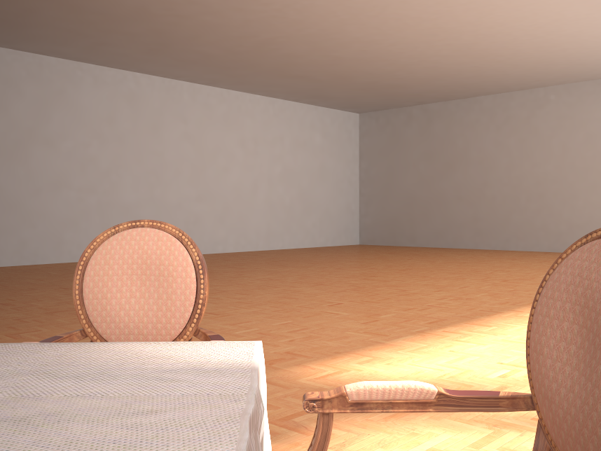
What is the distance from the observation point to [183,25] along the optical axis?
1003 cm

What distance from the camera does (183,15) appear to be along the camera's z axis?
9511 millimetres

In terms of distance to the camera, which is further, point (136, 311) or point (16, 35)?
point (16, 35)

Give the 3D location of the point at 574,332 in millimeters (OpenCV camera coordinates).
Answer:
(427, 167, 970)

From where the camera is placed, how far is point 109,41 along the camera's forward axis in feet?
35.9

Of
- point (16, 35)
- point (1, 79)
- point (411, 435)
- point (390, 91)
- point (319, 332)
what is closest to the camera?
point (411, 435)

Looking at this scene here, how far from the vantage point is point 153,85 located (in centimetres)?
1364

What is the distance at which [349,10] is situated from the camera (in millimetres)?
9335

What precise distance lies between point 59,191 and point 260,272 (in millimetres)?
4791

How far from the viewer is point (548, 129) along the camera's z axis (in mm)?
15097

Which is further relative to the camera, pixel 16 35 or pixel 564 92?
pixel 564 92

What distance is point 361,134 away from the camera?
62.1ft

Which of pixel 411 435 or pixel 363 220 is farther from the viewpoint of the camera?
pixel 363 220

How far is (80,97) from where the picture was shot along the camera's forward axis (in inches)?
488

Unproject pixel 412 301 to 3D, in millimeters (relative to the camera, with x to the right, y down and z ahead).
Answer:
(1201, 818, 6692)

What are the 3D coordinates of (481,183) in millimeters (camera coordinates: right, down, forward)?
(4733, -1089, 16292)

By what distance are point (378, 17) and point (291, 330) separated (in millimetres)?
6324

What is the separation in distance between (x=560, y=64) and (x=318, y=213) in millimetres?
7463

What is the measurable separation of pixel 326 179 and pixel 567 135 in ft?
21.2

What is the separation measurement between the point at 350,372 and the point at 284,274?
5.99 m

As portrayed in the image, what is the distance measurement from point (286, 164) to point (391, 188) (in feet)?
11.3

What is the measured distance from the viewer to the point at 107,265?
177cm

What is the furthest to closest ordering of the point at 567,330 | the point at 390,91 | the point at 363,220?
the point at 363,220, the point at 390,91, the point at 567,330
